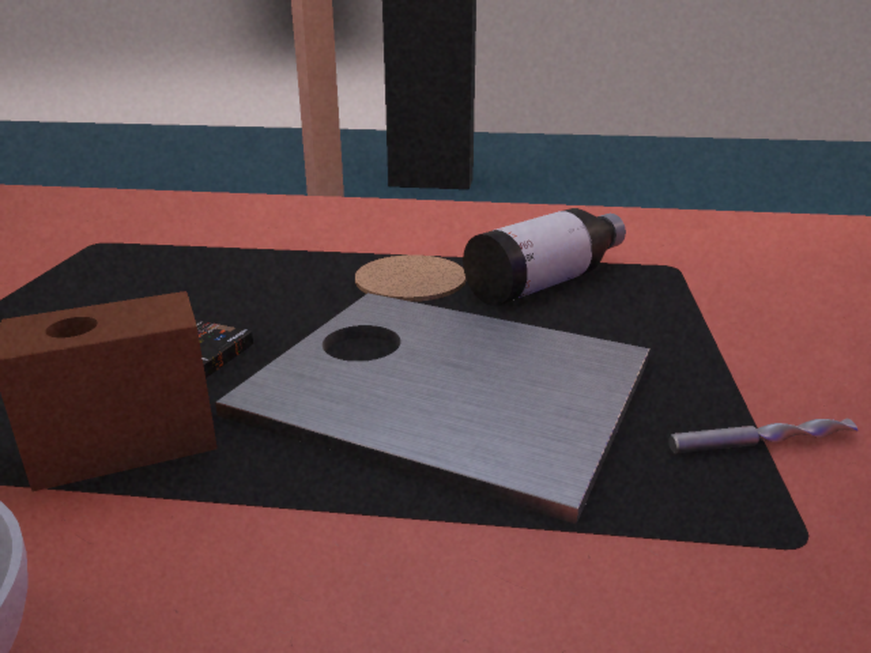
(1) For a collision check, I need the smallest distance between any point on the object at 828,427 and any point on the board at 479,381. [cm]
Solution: 2.8
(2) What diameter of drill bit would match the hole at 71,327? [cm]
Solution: 2.4
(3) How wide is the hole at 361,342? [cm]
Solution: 5.3
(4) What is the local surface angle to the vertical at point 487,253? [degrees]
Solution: 0
